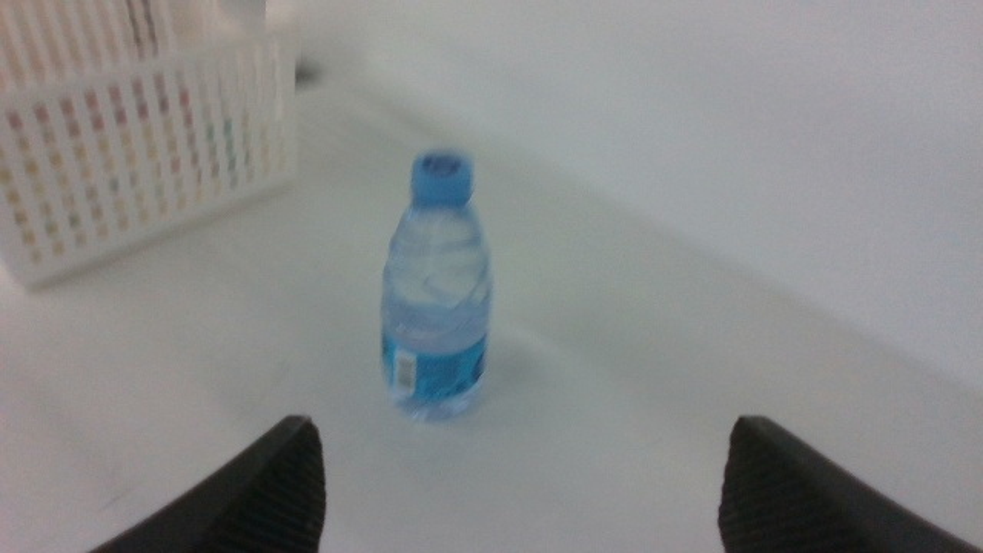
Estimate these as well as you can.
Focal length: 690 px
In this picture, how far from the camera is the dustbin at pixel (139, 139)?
That's 49.4 centimetres.
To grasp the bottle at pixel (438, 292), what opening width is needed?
6.2 centimetres wide.
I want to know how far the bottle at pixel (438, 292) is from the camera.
The depth is 36.7 centimetres.
